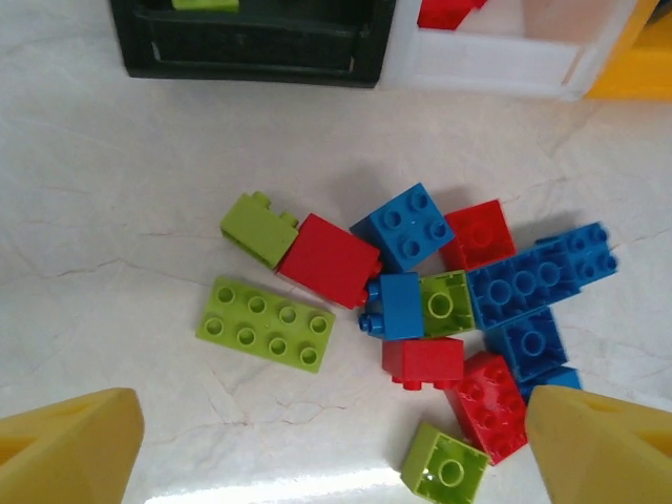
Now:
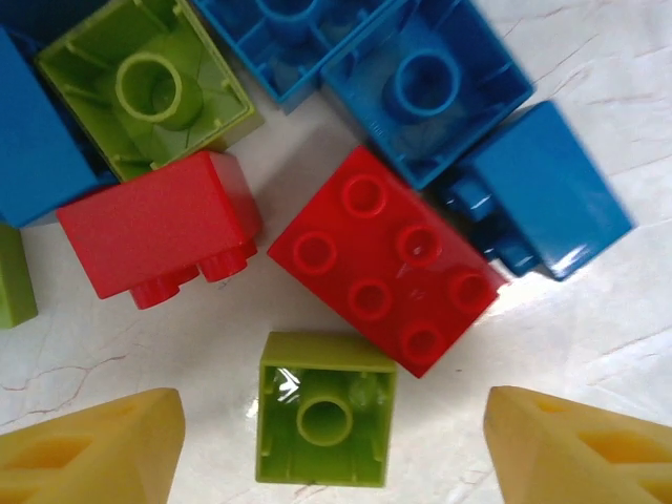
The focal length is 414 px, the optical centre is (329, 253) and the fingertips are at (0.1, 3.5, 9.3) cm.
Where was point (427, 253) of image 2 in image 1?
[516, 410]
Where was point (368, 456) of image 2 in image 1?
[463, 498]
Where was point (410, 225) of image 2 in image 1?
[513, 395]
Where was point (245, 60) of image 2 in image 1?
[480, 311]
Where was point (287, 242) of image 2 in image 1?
[466, 385]
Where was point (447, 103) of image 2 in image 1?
[538, 353]
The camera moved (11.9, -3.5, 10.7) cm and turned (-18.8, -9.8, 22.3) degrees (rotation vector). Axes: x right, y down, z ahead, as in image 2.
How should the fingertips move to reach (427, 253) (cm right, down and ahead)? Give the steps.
Same point in image 1: (516, 410)
Lens distortion: small
With the camera's turn undone = (516, 410) rotated by (18.8, 9.8, -22.3) degrees = (622, 178)
Parallax in x = 622 − 427 = 195 px
Pixels from centre = 622 − 329 = 293 px
Depth = (focal length × move right − pixels from centre × move ahead) / parallax = (414 × 11.9 − 293 × 10.7) / 195 = (4926.6 − 3135.1) / 195 = 1791.5 / 195 = 9.2 cm
Right of the camera = (x − centre x) × depth / focal length = (427 − 329) × 9.2 / 414 = 2.2 cm
Down from the camera = (y − centre y) × depth / focal length = (253 − 253) × 9.2 / 414 = 0.0 cm
Offset = (right, down, depth) − fingertips = (2.2, 0.0, 9.2) − (0.1, 3.5, 9.3) = (2.1, -3.5, -0.1) cm
Is that point where the fingertips would close? no
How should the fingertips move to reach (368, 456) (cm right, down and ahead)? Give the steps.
Same point in image 1: (463, 498)
Lens distortion: small
With the camera's turn undone = (463, 498) rotated by (18.8, 9.8, -22.3) degrees = (584, 278)
Parallax in x = 584 − 368 = 216 px
Pixels from centre = 584 − 329 = 255 px
Depth = (focal length × move right − pixels from centre × move ahead) / parallax = (414 × 11.9 − 255 × 10.7) / 216 = (4926.6 − 2728.5) / 216 = 2198.1 / 216 = 10.2 cm
Right of the camera = (x − centre x) × depth / focal length = (368 − 329) × 10.2 / 414 = 1.0 cm
Down from the camera = (y − centre y) × depth / focal length = (456 − 253) × 10.2 / 414 = 5.0 cm
Offset = (right, down, depth) − fingertips = (1.0, 5.0, 10.2) − (0.1, 3.5, 9.3) = (0.9, 1.5, 0.9) cm
Is that point where the fingertips would close? maybe
